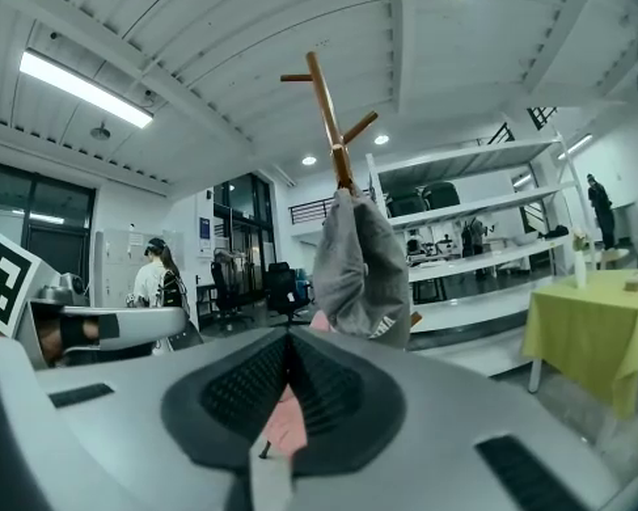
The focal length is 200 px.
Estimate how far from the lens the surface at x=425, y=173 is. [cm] 153.3 centimeters
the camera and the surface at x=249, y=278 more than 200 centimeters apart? yes
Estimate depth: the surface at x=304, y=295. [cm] 285.2 centimeters
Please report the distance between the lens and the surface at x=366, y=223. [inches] 11.1 inches
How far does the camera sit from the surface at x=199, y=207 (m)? 3.263 meters
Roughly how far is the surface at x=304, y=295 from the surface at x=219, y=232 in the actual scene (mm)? 2418 millimeters
